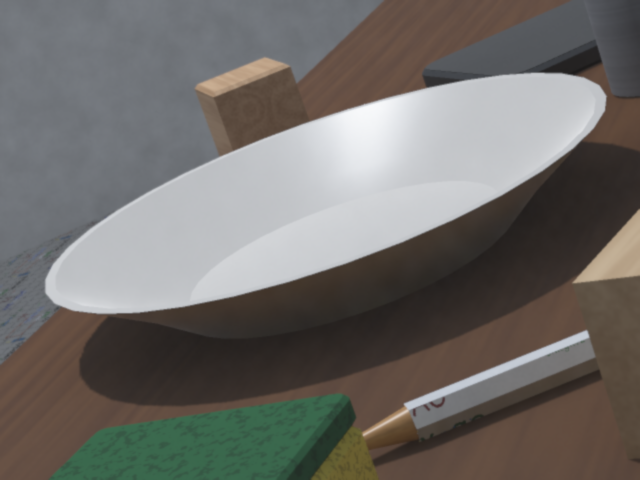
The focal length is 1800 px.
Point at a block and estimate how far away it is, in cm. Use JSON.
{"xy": [251, 104], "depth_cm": 65.6}
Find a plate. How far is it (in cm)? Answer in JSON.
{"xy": [331, 210], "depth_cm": 55.2}
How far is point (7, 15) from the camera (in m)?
3.999
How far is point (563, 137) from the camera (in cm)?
49.5
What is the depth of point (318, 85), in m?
0.760
